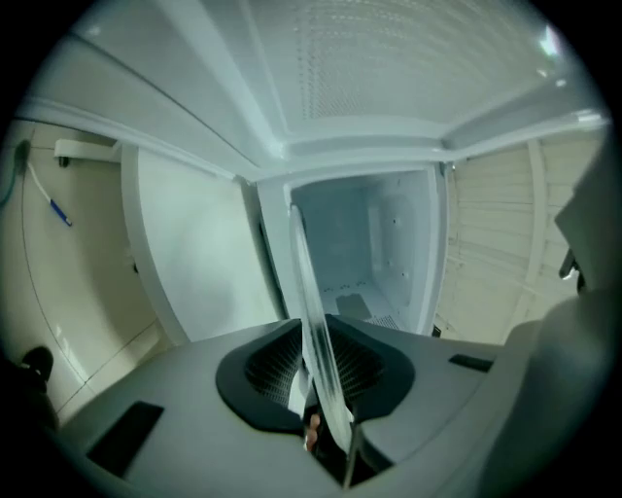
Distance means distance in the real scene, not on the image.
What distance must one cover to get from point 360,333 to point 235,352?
0.224 feet

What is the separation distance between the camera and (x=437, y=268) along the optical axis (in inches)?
6.69

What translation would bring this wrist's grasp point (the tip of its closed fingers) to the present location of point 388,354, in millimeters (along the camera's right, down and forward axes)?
(26, -4, -56)

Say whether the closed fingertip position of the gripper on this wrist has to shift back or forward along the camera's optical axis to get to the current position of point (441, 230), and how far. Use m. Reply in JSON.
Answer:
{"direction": "forward", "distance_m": 0.045}

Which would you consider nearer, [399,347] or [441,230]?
[399,347]

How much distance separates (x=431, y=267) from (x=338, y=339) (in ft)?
0.568

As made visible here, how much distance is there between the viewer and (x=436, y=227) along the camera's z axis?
0.155 metres

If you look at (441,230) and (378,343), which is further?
(441,230)

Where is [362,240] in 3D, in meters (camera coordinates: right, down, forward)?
(0.122, -0.016, 0.357)

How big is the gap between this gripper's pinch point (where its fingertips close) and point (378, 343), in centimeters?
5.3

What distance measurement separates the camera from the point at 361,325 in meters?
0.086

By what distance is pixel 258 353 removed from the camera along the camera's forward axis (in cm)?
6.0

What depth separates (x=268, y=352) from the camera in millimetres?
69

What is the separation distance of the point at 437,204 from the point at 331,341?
0.636 feet

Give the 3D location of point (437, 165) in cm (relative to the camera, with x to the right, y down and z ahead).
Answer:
(14.9, -9.7, 13.1)

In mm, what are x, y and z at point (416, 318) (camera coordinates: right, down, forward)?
(175, 122, 205)

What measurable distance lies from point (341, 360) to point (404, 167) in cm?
19.6

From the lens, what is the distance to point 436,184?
0.458ft

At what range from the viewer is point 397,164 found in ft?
0.446

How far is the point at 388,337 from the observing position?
0.220ft

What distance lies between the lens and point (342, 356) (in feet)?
0.283

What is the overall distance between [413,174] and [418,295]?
0.180m

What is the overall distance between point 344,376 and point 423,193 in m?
0.212
